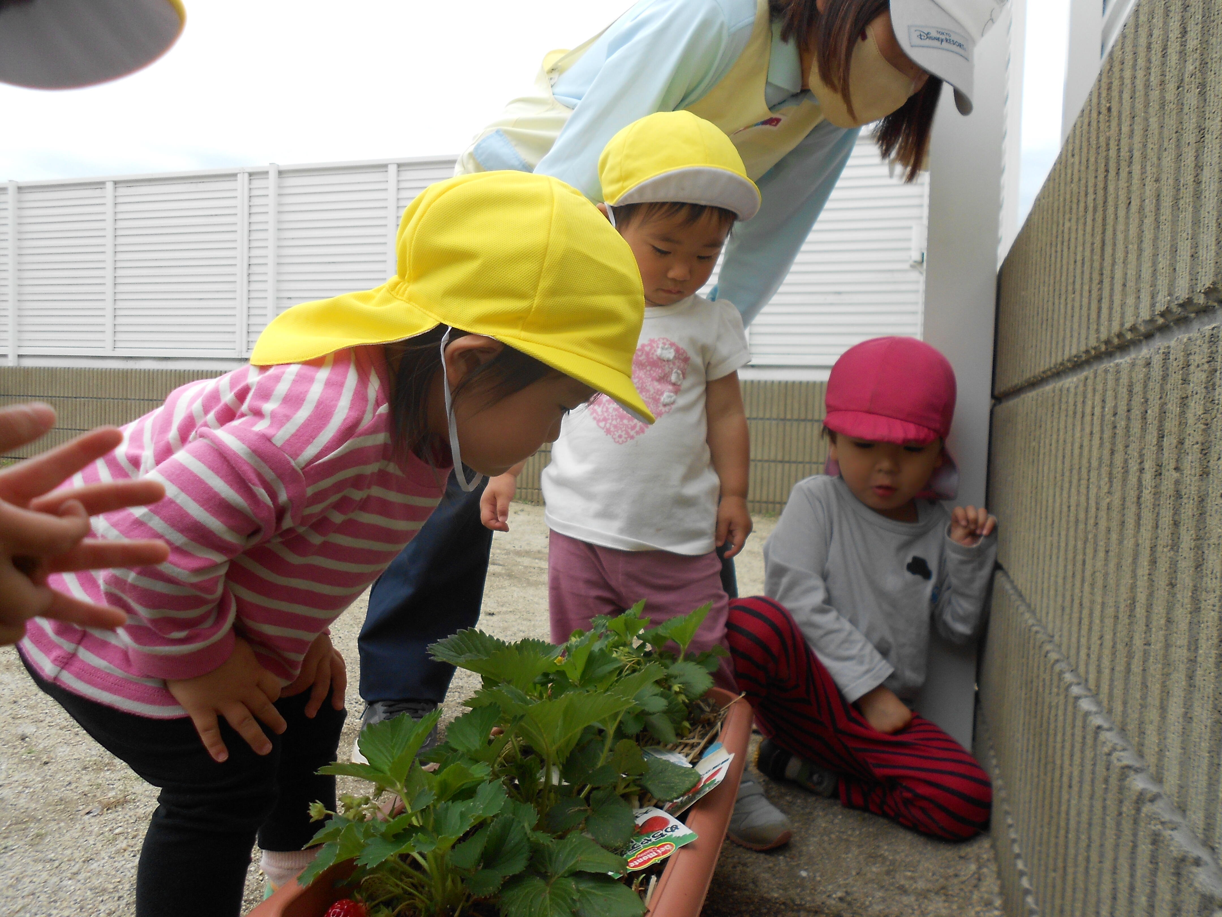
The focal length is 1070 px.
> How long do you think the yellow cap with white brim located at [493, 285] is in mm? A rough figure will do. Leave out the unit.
295
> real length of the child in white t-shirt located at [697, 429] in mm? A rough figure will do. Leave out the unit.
892
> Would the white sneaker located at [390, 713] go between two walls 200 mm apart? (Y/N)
Y
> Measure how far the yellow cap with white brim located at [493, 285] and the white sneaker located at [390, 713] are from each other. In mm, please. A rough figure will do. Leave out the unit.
675
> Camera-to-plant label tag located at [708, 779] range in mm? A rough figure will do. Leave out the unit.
926
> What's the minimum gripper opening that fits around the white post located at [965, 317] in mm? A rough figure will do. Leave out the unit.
88
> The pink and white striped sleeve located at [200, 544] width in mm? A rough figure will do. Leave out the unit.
91
